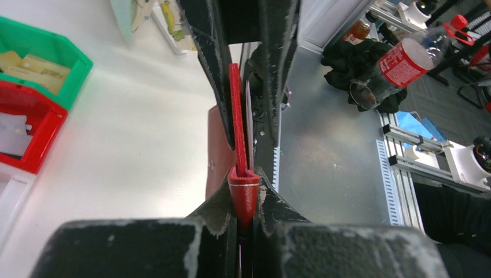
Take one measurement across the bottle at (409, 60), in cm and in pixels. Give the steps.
Physical size ≈ 10.3 cm
Edges: (398, 42), (420, 76)
Apparent size = √((420 − 398)² + (76 − 42)²) = 40 px
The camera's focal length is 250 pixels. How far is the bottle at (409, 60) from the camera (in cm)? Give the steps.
Depth = focal length × physical size / apparent size = 250 × 10.3 / 40 = 64.4 cm
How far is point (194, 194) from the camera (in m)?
0.494
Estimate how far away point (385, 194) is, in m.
0.695
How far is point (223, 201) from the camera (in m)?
0.092
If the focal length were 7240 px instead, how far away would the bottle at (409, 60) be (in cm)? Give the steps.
Depth = focal length × physical size / apparent size = 7240 × 10.3 / 40 = 1864.3 cm
